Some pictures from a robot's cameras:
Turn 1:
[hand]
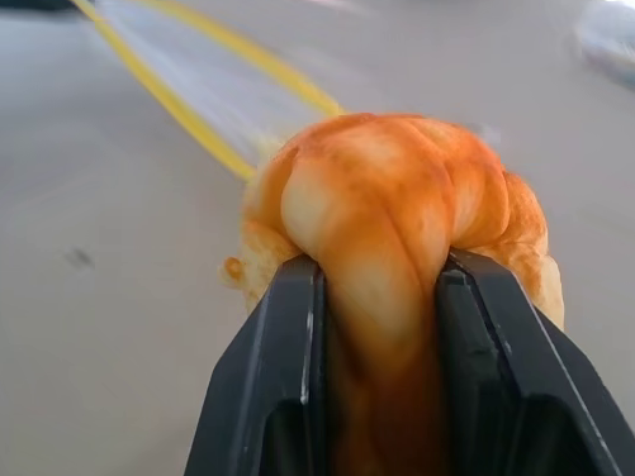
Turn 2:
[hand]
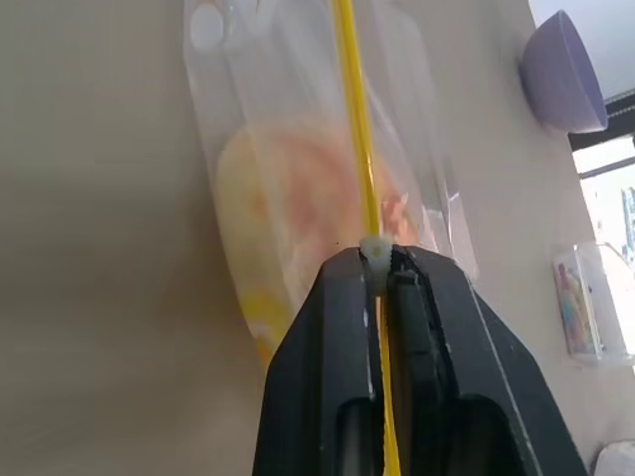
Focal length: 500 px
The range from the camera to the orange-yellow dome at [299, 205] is 14 centimetres.
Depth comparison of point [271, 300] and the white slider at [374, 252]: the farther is point [271, 300].
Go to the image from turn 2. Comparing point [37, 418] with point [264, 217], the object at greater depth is point [264, 217].
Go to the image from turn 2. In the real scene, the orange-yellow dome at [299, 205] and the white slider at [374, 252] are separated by 5 centimetres, point to point.
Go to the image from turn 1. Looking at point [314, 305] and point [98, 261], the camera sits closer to point [314, 305].
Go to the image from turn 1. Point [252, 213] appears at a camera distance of 10 centimetres.
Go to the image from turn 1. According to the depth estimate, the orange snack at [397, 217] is 7 centimetres from the camera.
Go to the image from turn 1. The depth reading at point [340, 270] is 7 centimetres.
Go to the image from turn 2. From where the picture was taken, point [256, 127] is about 16 centimetres away.
